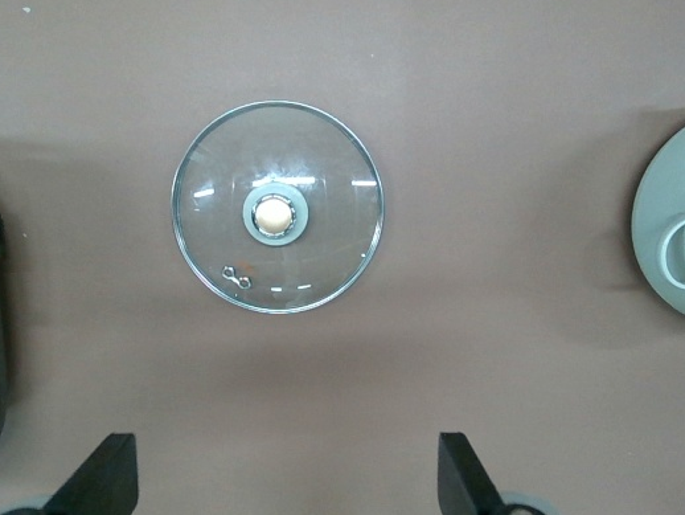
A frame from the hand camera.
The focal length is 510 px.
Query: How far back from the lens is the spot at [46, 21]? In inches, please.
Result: about 21.0 in
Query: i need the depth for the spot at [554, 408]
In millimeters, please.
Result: about 638 mm
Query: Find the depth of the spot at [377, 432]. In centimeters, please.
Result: about 63.0 cm
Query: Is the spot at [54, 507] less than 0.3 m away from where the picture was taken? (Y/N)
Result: Y
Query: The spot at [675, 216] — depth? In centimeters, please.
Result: about 50.9 cm
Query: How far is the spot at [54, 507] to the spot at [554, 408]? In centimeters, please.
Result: about 62.9 cm
